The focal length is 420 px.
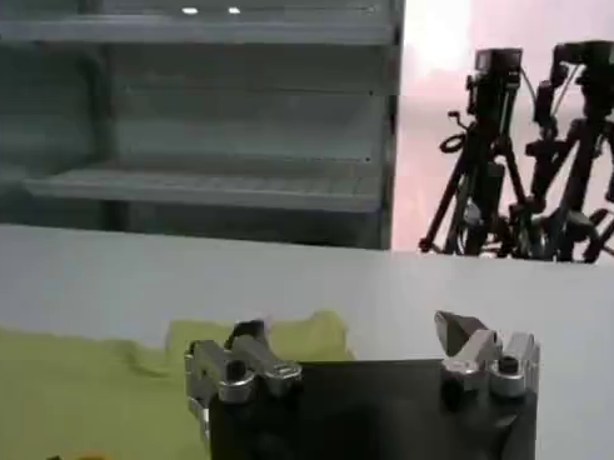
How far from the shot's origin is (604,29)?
1208 millimetres

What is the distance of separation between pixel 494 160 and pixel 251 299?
72.0 centimetres

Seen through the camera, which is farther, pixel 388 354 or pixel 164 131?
pixel 164 131

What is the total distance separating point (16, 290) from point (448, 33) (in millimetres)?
1258

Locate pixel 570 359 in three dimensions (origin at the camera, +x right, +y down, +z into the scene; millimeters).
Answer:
(213, 104, 310)

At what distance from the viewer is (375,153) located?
126.3 centimetres

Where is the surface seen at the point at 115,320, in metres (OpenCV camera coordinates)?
(-0.169, 0.081, 0.384)

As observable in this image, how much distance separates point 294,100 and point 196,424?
1126 millimetres

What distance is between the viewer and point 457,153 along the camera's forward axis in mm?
1190

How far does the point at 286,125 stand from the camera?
1.301m

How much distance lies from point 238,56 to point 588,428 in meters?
1.265

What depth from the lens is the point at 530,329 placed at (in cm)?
35.0

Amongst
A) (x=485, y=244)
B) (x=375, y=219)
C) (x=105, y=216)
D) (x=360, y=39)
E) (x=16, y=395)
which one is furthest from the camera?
(x=105, y=216)

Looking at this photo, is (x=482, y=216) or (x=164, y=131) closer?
(x=482, y=216)

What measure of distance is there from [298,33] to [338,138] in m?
0.450

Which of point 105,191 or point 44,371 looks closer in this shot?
point 44,371

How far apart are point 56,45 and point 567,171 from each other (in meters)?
1.415

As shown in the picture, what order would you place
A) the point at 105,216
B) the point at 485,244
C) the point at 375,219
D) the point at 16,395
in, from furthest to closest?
the point at 105,216 > the point at 375,219 > the point at 485,244 > the point at 16,395

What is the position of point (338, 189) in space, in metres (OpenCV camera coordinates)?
(0.079, -0.099, 1.017)

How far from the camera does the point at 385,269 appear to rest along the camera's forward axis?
464 millimetres

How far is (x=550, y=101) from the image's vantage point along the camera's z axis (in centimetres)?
91.1

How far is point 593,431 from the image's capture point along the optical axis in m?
0.245

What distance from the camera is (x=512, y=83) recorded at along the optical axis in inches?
32.24
